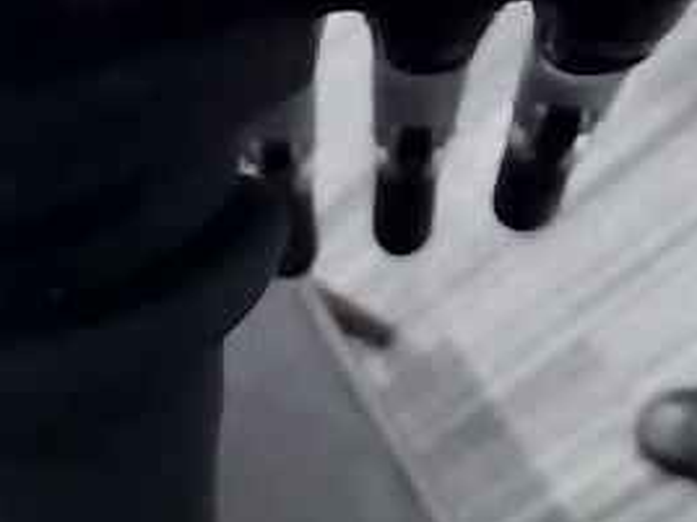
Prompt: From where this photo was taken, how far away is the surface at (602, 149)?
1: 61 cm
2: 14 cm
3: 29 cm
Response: 1: 61 cm

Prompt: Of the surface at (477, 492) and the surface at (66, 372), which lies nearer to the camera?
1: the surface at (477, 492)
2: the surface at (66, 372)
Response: 2: the surface at (66, 372)

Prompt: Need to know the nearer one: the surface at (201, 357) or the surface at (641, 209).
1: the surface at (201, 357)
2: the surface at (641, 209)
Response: 1: the surface at (201, 357)

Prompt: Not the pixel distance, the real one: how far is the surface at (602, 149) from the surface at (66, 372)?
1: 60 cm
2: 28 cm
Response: 1: 60 cm

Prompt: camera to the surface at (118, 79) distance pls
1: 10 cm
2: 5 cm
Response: 2: 5 cm

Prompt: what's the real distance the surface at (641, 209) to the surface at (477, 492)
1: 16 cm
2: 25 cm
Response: 2: 25 cm

